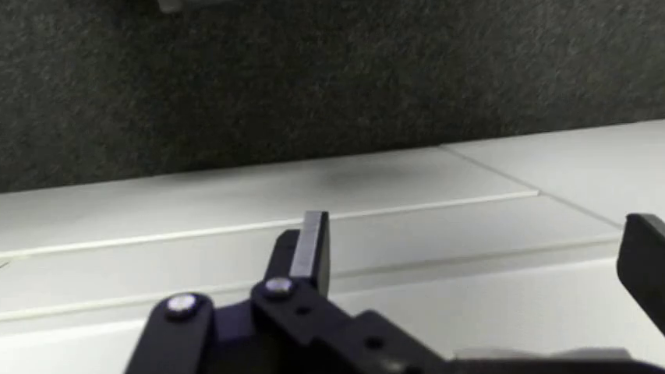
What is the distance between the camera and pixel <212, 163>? 0.963 meters.
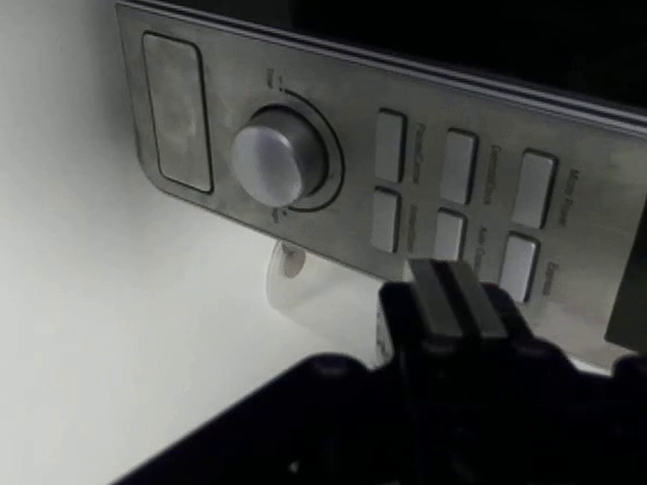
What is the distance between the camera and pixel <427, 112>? 0.211 meters.
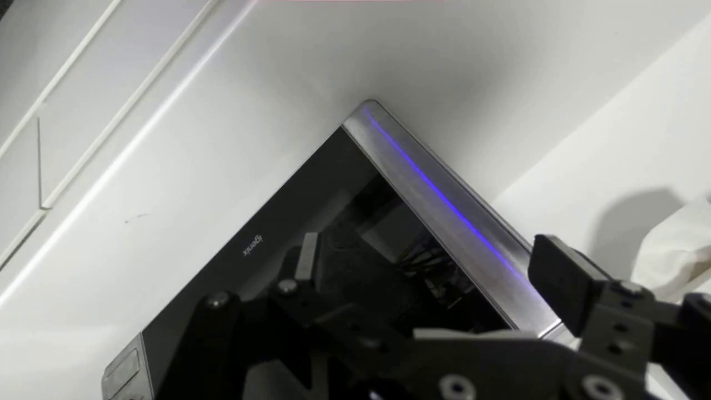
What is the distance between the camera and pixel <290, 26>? 0.289 meters.
